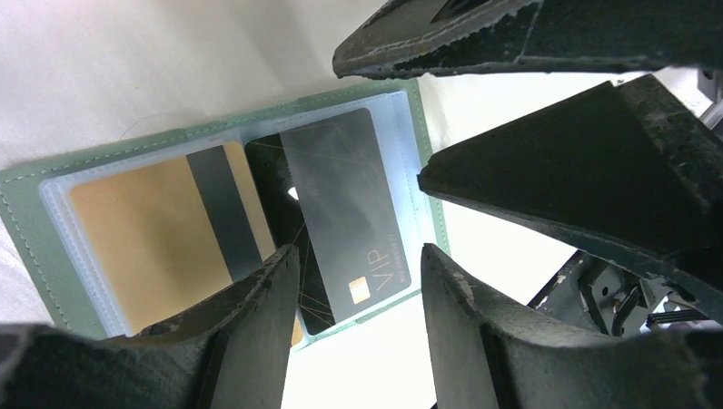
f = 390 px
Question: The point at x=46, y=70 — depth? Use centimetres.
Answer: Its depth is about 12.4 cm.

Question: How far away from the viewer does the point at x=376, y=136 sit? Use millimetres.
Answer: Somewhere near 173 mm.

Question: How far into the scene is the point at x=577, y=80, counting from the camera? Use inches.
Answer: It's 8.9 in away.

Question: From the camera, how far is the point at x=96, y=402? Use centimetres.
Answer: I'd say 4.1 cm.

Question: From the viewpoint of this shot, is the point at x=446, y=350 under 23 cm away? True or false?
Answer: true

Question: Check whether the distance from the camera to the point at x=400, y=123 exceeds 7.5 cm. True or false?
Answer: true

